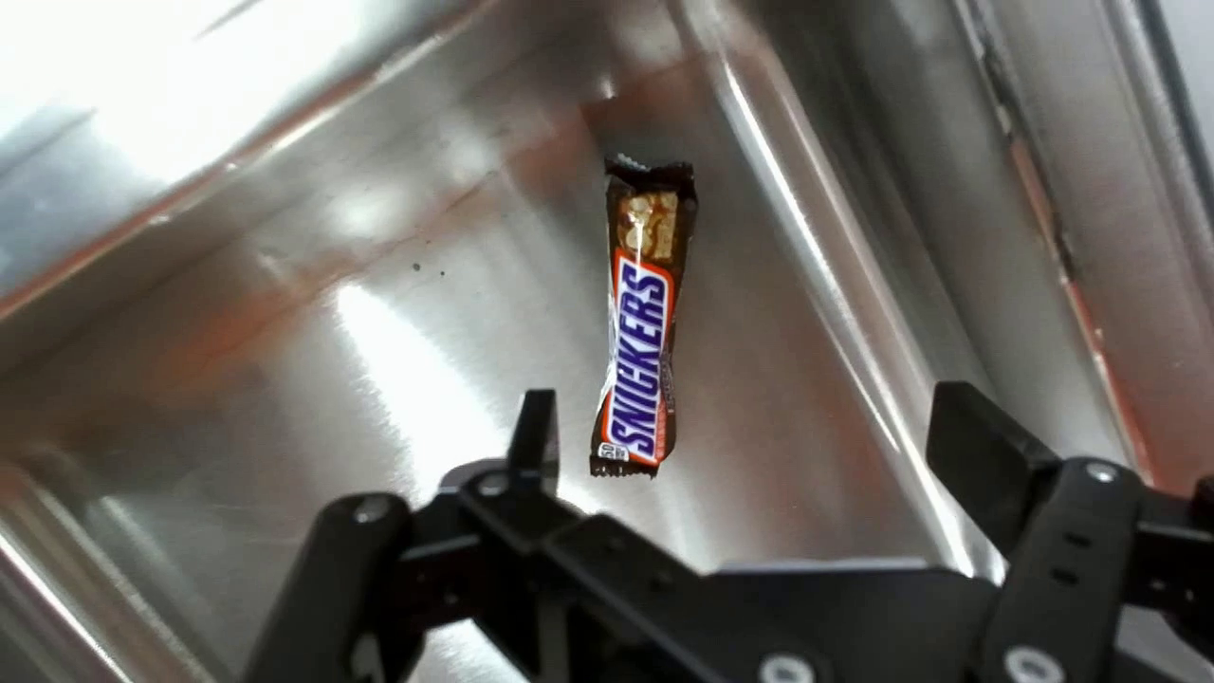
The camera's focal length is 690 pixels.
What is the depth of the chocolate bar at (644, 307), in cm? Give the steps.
True size ≈ 11.9 cm
Endpoints: (637, 473), (651, 166)
Apparent size = sqrt((651 - 637)^2 + (473 - 166)^2) = 307 px
Distance = focal length * true size / apparent size = 690 * 11.9 / 307 = 26.7 cm
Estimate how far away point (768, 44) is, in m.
0.228
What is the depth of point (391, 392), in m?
0.297
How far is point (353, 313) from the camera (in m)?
0.286
